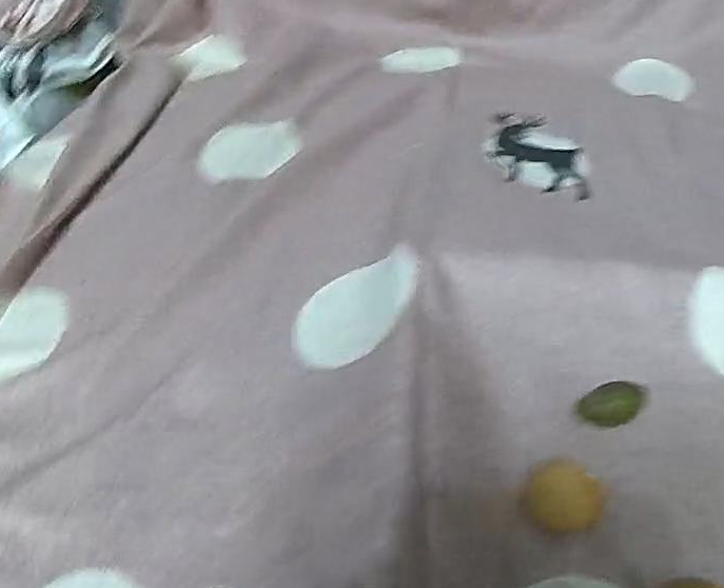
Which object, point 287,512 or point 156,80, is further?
point 156,80

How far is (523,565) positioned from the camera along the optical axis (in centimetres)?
20.5

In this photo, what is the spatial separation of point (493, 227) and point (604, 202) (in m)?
0.09

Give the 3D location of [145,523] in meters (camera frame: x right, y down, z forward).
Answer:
(-0.088, 0.083, 0.232)

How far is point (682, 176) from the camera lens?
396mm

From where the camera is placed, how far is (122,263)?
0.34 m

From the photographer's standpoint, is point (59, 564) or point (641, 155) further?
point (641, 155)

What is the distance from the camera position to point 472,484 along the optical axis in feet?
0.73

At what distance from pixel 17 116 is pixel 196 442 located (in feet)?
1.49

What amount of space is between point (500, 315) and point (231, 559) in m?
0.15

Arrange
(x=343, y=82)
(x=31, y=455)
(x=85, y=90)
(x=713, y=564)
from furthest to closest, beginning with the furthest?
1. (x=85, y=90)
2. (x=343, y=82)
3. (x=31, y=455)
4. (x=713, y=564)

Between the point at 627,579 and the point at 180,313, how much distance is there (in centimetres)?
23.5

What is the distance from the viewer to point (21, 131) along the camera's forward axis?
53.7 centimetres

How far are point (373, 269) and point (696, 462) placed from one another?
17.6cm

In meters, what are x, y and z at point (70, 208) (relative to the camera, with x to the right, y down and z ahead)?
(-0.186, -0.059, 0.376)

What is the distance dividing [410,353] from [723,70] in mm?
448

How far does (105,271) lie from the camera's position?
1.113 feet

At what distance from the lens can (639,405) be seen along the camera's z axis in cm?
24.9

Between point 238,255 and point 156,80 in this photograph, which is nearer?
point 238,255

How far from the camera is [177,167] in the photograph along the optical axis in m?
0.41

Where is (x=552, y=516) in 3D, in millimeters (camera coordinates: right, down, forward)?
(65, 78, 209)

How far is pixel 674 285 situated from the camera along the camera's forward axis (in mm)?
277

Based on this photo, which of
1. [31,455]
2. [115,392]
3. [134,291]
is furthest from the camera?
[134,291]
